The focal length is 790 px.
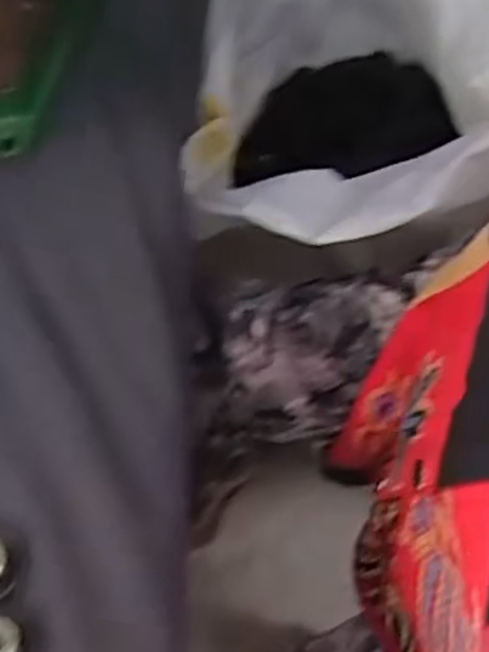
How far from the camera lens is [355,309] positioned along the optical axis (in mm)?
484

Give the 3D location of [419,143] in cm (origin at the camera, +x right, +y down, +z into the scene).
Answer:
(15.8, -16.1, 71.1)

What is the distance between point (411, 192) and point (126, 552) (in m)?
0.264

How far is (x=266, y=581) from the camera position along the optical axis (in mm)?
820

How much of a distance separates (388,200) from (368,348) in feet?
0.294

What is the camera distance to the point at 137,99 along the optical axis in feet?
1.460

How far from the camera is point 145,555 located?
0.374 meters

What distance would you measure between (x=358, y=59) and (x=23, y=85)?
1.341 ft

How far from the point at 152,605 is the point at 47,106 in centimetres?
25.8

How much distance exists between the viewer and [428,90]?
2.307 feet

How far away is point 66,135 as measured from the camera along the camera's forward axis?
1.415 ft

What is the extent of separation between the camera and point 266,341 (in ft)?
1.530

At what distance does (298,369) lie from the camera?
473 millimetres

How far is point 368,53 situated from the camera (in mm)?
741

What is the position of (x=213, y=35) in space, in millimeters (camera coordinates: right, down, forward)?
(-24, -241, 679)

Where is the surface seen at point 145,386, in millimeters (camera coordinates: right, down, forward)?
(-48, 31, 393)

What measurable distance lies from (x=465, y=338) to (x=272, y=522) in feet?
1.577
